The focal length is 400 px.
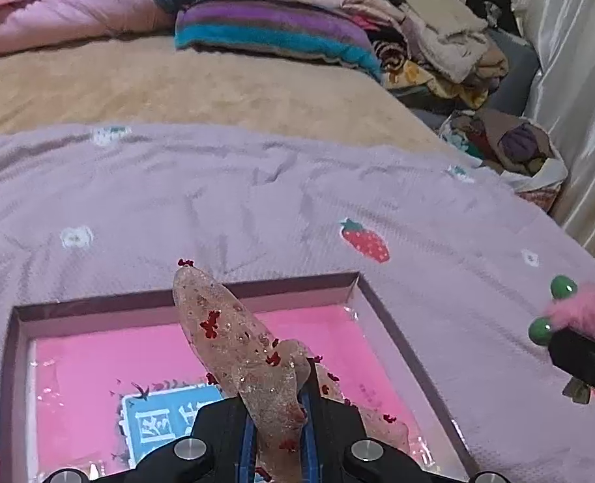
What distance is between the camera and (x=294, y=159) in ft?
1.87

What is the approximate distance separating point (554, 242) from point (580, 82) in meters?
1.33

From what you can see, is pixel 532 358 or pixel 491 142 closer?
pixel 532 358

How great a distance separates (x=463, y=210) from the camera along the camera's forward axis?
23.09 inches

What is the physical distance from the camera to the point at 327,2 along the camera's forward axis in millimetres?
1420

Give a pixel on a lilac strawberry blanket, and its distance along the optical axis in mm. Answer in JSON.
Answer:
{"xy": [147, 201], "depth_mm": 418}

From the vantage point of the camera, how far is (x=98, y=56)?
2.750 ft

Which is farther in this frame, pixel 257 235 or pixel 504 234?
pixel 504 234

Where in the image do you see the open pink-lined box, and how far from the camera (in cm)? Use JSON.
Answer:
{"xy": [81, 383], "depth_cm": 25.1}

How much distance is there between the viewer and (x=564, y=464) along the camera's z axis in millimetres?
278

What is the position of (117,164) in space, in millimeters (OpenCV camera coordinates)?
(-220, -99, 456)

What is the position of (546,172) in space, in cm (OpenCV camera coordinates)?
(99.2, -29.3, 136.7)

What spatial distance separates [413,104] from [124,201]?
1512mm

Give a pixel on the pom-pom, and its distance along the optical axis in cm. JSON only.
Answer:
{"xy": [580, 312], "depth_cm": 14.0}

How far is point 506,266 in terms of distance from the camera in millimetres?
493

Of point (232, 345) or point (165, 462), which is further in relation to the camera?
point (232, 345)

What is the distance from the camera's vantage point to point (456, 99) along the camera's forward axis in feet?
5.42

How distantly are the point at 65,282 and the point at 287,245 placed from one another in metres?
0.22

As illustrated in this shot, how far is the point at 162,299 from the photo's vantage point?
0.988 feet

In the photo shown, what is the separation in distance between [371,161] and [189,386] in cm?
47.8
